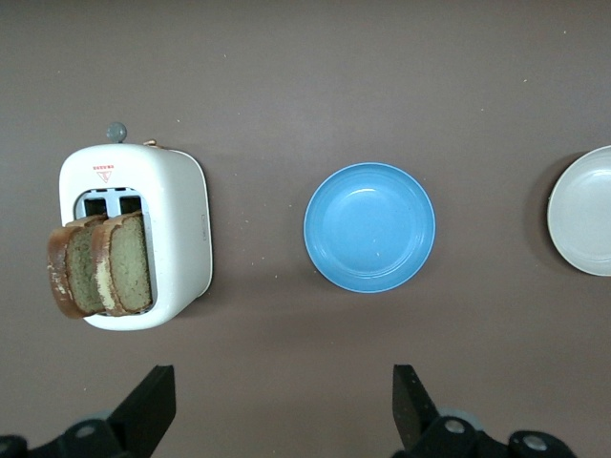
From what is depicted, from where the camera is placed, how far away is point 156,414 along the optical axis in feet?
0.434

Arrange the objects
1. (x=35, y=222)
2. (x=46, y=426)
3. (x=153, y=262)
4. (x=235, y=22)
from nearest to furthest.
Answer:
(x=153, y=262) < (x=235, y=22) < (x=35, y=222) < (x=46, y=426)

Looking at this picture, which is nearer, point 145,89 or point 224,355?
point 145,89

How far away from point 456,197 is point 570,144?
7.40 inches

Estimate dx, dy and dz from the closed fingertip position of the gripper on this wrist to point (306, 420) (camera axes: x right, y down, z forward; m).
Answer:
(0.007, 0.254, 0.459)

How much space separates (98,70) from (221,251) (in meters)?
0.333

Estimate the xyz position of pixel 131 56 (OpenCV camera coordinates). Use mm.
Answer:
(-269, -269, 556)

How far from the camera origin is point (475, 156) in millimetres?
566

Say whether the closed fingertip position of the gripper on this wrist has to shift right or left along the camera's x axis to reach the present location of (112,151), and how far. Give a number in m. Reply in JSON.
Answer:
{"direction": "left", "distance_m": 0.214}

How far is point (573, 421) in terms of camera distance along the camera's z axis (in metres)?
0.615

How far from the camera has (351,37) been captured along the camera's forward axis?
0.548 metres

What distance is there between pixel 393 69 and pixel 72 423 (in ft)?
2.588

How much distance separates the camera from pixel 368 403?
0.618 m

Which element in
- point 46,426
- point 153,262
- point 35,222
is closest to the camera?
point 153,262

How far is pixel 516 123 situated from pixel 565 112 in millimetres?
76

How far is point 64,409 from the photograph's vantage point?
62.9 centimetres

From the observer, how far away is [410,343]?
23.78 inches

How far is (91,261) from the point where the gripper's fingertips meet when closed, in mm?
317

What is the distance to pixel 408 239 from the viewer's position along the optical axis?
1.883 ft

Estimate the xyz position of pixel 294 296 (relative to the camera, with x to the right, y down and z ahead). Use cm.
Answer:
(-2.3, 10.1, 59.8)

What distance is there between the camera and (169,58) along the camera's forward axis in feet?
1.824

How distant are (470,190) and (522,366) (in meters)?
0.307

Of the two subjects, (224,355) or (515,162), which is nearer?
(515,162)

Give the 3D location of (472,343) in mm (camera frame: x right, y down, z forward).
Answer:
(267, 179, 602)

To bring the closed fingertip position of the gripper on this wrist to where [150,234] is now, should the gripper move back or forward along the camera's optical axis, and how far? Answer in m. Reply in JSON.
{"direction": "forward", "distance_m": 0.263}

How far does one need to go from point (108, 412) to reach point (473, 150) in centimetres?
74.0

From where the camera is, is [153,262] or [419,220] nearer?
[153,262]
